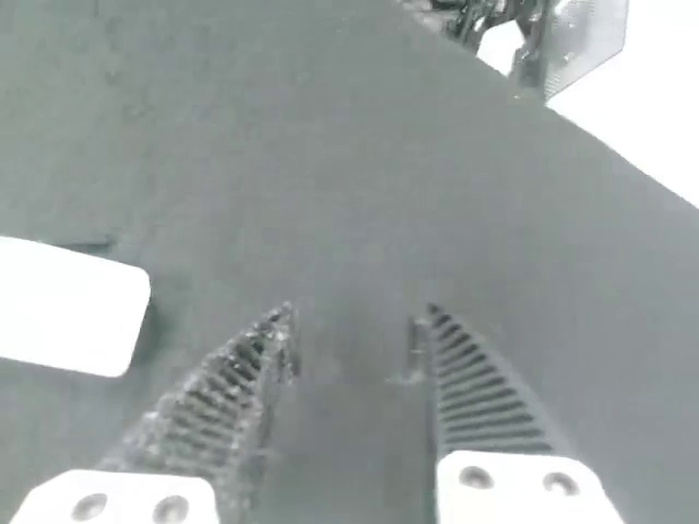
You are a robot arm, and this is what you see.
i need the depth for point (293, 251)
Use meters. about 0.193 meters
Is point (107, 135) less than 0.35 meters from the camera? yes
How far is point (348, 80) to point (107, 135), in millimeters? about 107 millimeters
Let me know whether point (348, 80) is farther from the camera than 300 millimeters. no
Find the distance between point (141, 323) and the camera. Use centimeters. about 16.6 centimeters
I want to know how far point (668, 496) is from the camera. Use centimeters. about 23.4 centimeters
